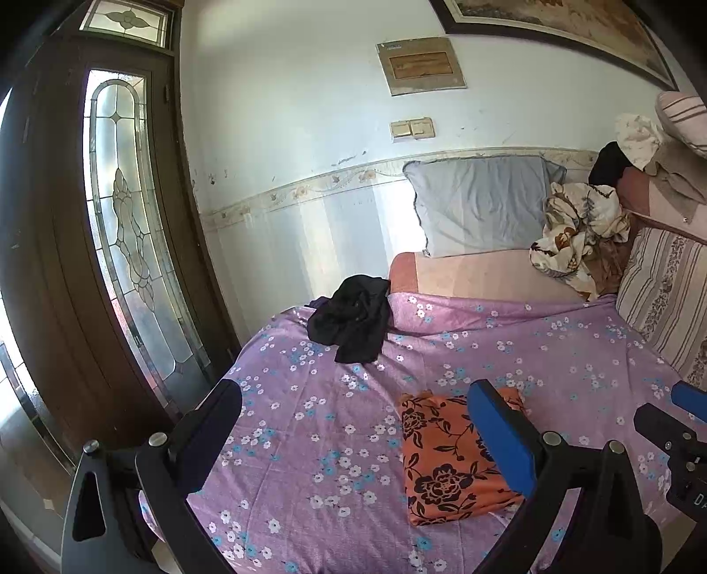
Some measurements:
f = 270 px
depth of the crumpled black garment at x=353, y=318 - 876 millimetres.
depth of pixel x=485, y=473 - 296 millimetres.
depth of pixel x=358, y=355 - 758 millimetres.
